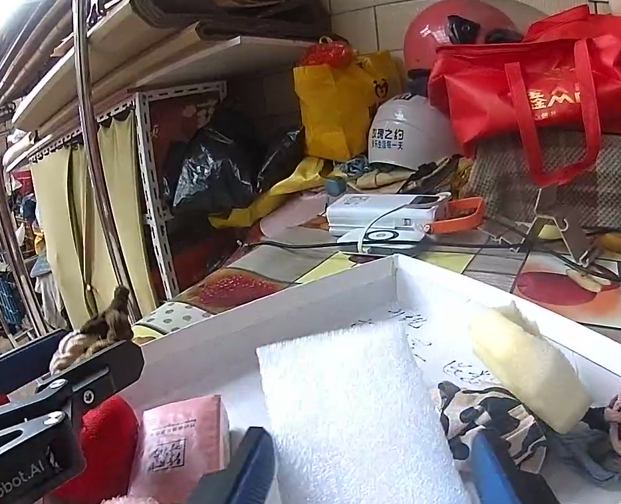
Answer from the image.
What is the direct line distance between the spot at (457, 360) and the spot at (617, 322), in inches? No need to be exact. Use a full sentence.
The spot at (457, 360) and the spot at (617, 322) are 6 inches apart.
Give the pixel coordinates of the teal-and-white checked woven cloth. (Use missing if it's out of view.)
missing
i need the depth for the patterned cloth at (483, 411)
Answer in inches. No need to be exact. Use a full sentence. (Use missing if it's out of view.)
From where the picture was taken, the patterned cloth at (483, 411) is about 6 inches away.
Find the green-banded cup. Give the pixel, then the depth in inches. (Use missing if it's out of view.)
missing
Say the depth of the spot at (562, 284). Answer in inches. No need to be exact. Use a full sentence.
Seen from the camera, the spot at (562, 284) lies at a depth of 13 inches.
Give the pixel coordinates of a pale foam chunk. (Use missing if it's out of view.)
(529, 370)
